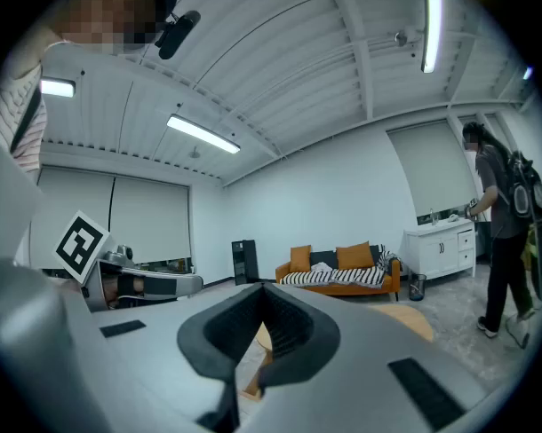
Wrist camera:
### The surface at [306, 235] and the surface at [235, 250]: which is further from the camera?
the surface at [235, 250]

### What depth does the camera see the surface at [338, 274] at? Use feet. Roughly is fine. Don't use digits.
five feet

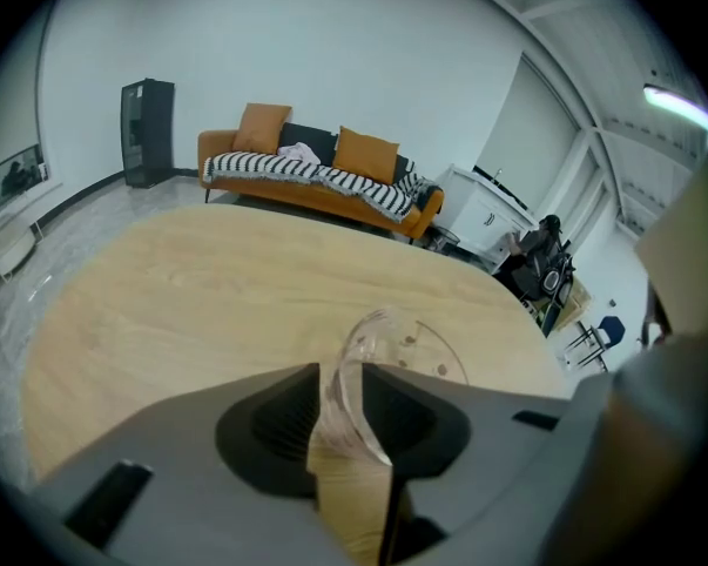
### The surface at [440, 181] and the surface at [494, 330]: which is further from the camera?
the surface at [440, 181]

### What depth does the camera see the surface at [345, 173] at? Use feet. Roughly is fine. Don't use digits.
four feet

